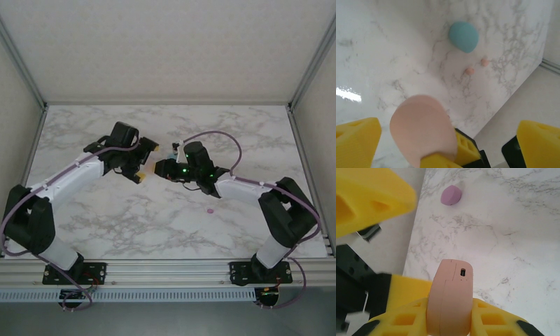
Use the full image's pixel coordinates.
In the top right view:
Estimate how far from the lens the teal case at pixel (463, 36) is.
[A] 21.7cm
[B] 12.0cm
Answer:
A
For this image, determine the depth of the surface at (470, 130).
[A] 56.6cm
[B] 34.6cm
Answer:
A
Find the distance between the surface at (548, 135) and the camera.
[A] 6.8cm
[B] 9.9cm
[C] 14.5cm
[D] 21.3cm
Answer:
A
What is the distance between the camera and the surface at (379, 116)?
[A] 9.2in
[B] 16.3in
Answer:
A
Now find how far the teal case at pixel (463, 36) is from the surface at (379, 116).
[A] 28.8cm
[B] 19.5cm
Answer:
B
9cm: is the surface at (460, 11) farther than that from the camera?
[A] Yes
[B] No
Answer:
A
